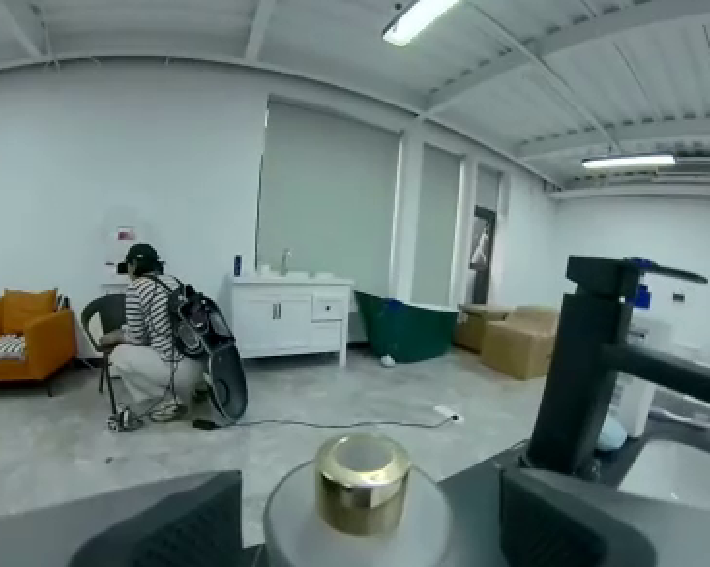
In this picture, how far from the camera is the spot at <594, 144>, in m?
2.6 m.
Distance of the spot at <312, 146> from the lens, in m?
2.8 m.
How far away from the viewer does the spot at <312, 111> sit, in m?
2.8 m.
the spot at <600, 302> or the spot at <507, 192> nearer to camera
The spot at <600, 302>.
distance from camera to the spot at <573, 142>, in m?
2.9 m.
